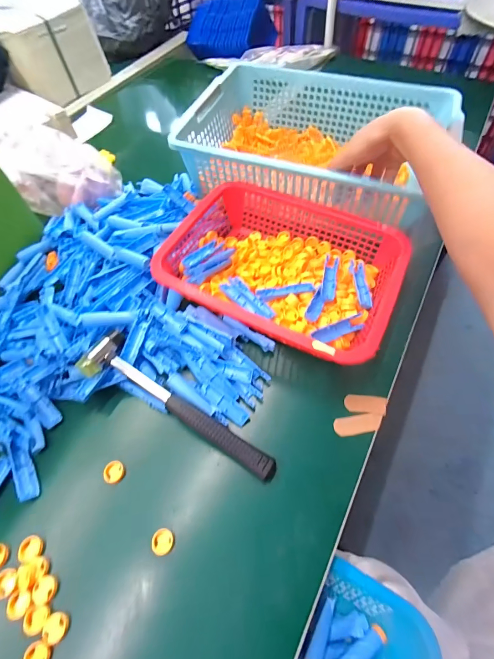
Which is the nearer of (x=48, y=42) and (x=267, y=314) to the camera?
(x=267, y=314)

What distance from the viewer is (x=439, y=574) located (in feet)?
2.950

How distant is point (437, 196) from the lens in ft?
1.018

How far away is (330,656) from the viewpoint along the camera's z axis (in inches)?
13.71

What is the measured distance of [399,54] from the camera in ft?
3.633

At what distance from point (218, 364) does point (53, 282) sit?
0.917 ft

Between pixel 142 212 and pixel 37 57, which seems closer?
pixel 142 212

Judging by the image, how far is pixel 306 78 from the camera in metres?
0.573

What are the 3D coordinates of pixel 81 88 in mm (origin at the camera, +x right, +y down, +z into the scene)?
(-410, -599, 824)

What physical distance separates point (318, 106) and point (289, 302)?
0.410 m

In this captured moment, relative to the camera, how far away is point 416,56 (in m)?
1.081

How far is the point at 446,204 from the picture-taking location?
301mm

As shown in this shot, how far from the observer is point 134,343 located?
1.266 ft

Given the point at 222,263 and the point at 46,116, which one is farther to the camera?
the point at 46,116

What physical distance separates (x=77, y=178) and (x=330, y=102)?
1.486ft

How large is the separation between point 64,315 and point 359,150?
1.307ft

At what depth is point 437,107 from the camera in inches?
19.99

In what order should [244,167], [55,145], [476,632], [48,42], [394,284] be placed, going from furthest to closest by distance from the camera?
[476,632] → [48,42] → [55,145] → [244,167] → [394,284]

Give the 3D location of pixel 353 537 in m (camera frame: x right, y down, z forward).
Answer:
(0.316, 0.619, 0.980)

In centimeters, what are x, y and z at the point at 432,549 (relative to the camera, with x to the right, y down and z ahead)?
(52.1, 61.9, 92.2)

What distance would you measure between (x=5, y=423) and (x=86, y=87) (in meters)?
0.859

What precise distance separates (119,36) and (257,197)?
81.4 cm

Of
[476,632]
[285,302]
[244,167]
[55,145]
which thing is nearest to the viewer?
[285,302]
